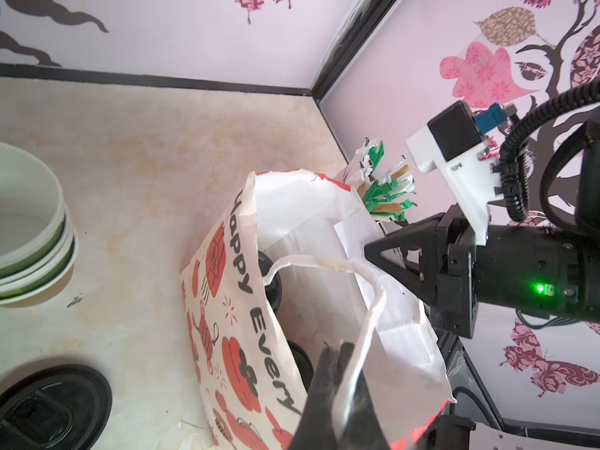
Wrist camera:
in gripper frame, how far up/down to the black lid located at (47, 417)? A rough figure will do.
down 17 cm

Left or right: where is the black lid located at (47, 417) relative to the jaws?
left

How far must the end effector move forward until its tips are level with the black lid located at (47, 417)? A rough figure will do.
7 cm

